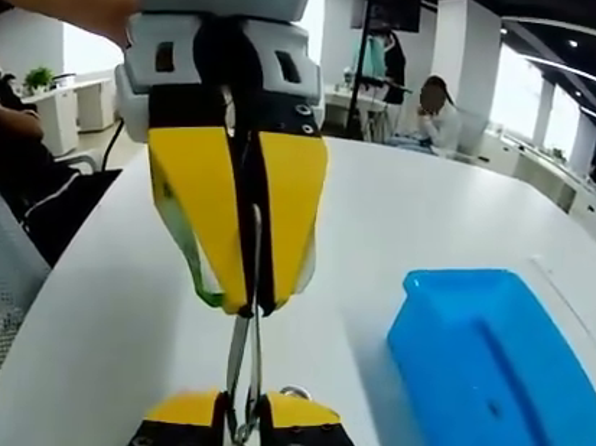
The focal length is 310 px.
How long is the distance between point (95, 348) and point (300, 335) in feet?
0.43

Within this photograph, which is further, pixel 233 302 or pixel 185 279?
pixel 185 279

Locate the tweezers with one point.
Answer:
[246,321]

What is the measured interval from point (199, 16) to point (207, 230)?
0.342 feet

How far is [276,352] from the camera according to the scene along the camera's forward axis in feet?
0.57

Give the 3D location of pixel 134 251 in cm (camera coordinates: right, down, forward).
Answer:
(-13.7, 2.3, 23.1)

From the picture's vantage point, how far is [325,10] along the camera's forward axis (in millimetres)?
3315

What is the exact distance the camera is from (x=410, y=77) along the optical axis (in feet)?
12.51

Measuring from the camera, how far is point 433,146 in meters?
2.12

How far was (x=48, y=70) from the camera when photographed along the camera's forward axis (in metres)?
2.22

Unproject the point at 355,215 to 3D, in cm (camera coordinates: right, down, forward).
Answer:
(6.8, -0.9, 35.3)

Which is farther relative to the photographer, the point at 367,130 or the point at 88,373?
the point at 367,130

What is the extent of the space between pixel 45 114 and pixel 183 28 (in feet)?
10.88

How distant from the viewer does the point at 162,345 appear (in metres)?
0.16

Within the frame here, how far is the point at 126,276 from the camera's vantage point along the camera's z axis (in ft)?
0.67

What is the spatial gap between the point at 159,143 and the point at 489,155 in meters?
3.50

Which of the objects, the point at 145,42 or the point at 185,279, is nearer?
the point at 145,42

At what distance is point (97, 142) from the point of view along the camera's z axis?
9.302 feet
